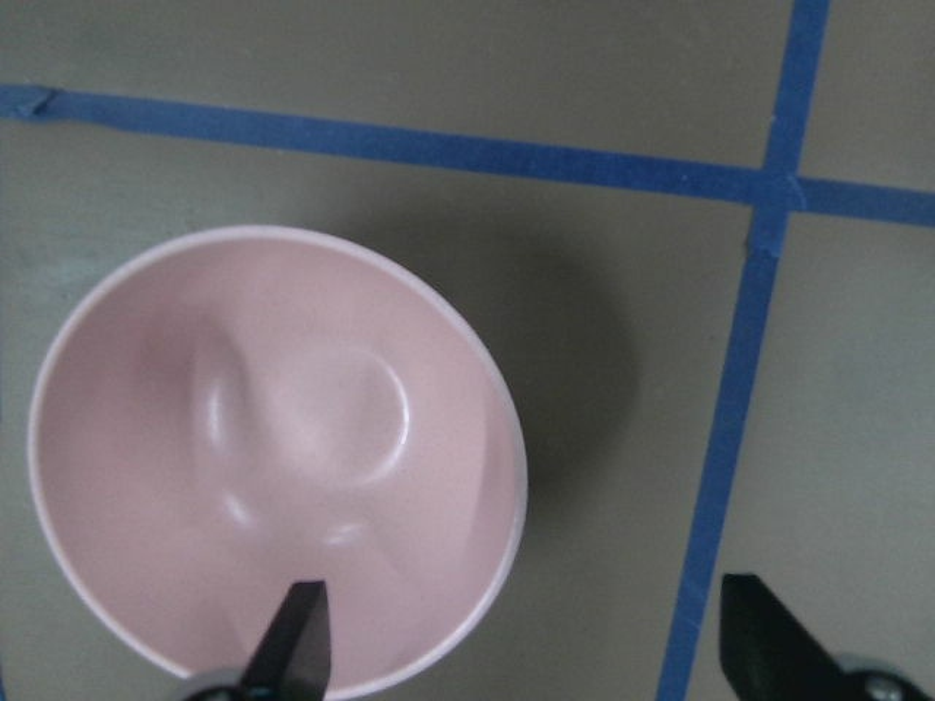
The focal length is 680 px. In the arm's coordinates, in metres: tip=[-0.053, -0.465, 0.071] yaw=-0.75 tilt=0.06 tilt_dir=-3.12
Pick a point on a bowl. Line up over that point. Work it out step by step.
Bowl: at (268, 412)
Spot straight below the gripper: (517, 503)
Gap right in the picture ≈ -0.079 m
Gap up in the picture ≈ 0.032 m
Picture right, in the arm's axes = (cos(yaw), sin(yaw)) = (cos(-0.75), sin(-0.75)) = (0.732, -0.682)
Picture up, in the arm's axes = (-sin(yaw), cos(yaw)) = (0.682, 0.732)
Move = gap right · picture right + gap up · picture up = -0.079 · (0.732, -0.682) + 0.032 · (0.682, 0.732) = (-0.036, 0.077) m
Target = tip + move = (-0.053, -0.465) + (-0.036, 0.077) = (-0.089, -0.388) m
Length of the move = √((-0.036)² + 0.077²) = 0.085 m
Lined up to begin with (within 0.02 m)? 0.085 ≥ 0.02, so no
